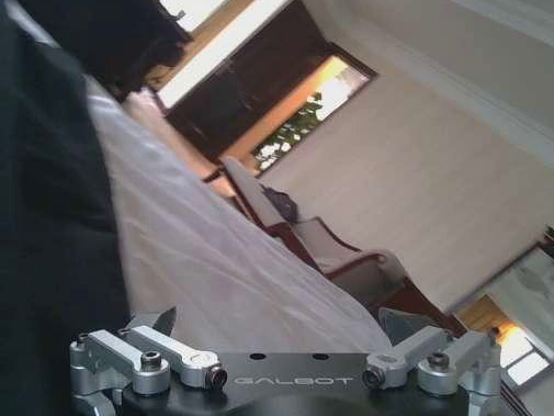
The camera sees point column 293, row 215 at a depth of 4.11 meters.
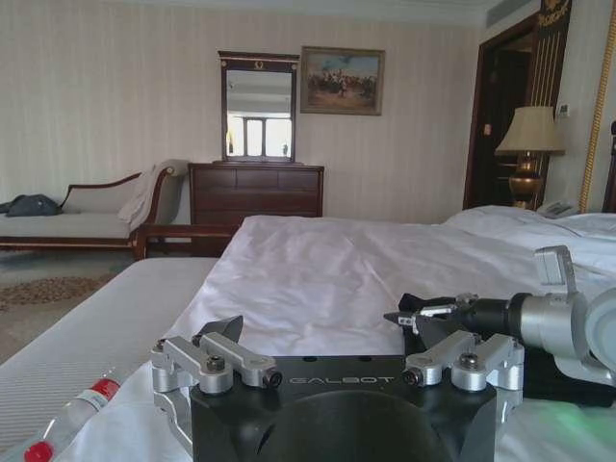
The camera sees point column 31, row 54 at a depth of 3.35 meters.
